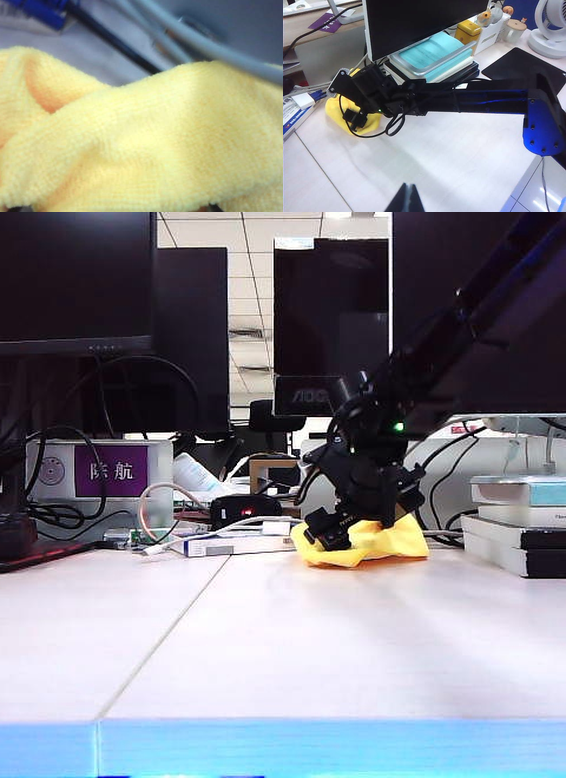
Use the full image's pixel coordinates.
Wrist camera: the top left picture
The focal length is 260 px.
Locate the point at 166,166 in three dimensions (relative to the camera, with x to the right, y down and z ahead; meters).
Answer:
(0.009, 0.022, 0.095)

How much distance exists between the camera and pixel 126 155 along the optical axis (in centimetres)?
9.5

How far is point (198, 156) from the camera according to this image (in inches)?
3.85

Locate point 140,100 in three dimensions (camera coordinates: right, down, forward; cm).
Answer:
(0.0, -0.2, 9.9)

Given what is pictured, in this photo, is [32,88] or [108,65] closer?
[32,88]

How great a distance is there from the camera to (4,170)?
0.287ft

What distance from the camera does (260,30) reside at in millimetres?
162

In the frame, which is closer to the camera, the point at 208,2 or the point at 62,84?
the point at 62,84

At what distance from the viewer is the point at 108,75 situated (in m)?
0.146

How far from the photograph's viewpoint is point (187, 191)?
0.296 ft

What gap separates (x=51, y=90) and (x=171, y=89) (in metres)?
0.048

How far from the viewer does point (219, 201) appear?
9.2 centimetres

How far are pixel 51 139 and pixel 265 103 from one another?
0.269 ft

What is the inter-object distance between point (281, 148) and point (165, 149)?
0.043 meters

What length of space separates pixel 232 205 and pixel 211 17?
11.8 cm

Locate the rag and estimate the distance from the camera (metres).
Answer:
(138,136), 0.098 metres

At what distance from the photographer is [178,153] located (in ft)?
0.324
